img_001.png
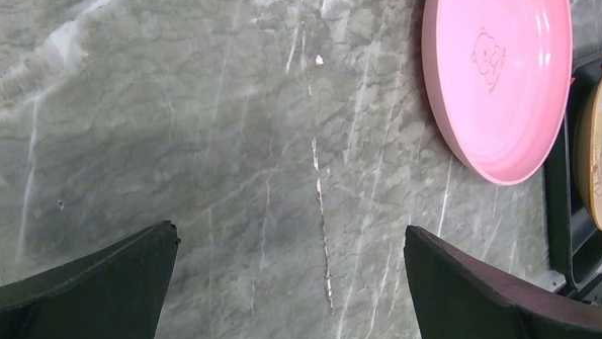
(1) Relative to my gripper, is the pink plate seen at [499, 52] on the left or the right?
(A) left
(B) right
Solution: (B)
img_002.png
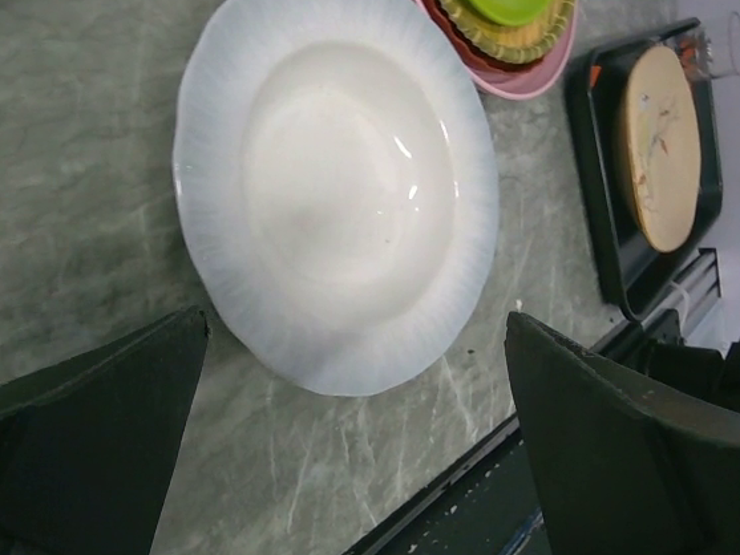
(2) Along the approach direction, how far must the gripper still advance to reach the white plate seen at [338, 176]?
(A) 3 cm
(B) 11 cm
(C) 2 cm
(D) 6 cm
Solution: (B)
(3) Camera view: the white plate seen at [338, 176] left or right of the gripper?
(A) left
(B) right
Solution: (A)
